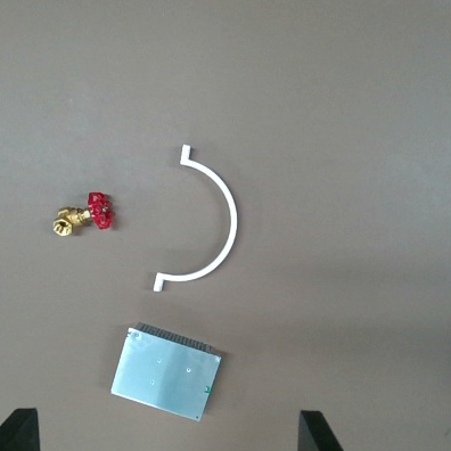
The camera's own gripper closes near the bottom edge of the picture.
Can you tell me the distance from the gripper's fingers to the red valve? Give it in centimeters. No need to be exact. 45cm
